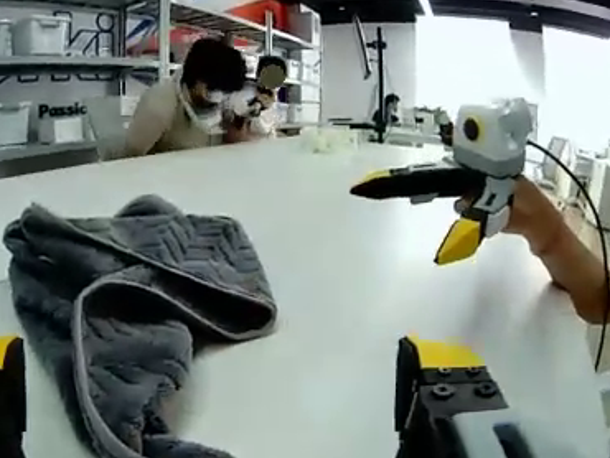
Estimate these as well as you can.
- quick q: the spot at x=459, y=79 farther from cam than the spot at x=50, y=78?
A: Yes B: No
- A
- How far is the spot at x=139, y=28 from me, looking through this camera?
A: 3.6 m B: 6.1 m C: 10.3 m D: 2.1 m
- D
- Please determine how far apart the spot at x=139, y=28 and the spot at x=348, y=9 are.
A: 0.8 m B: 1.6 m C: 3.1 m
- C
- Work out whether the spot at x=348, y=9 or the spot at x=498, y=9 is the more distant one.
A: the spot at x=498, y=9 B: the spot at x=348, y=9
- B
